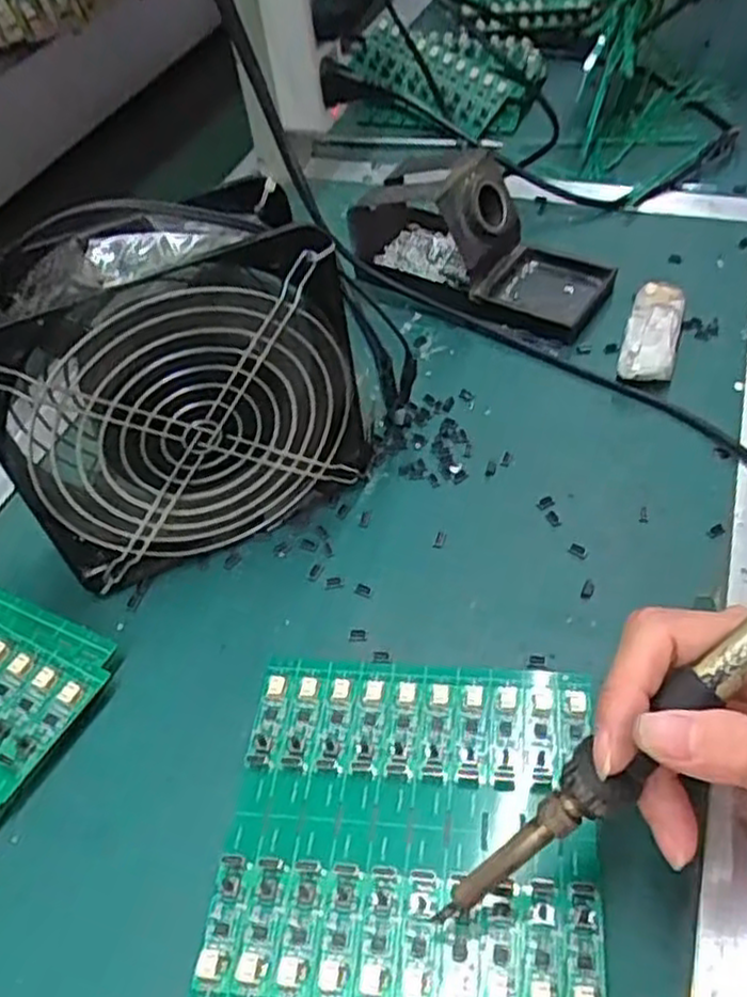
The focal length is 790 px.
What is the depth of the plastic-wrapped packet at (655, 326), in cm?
46.4
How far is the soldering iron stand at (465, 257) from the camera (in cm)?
49.6
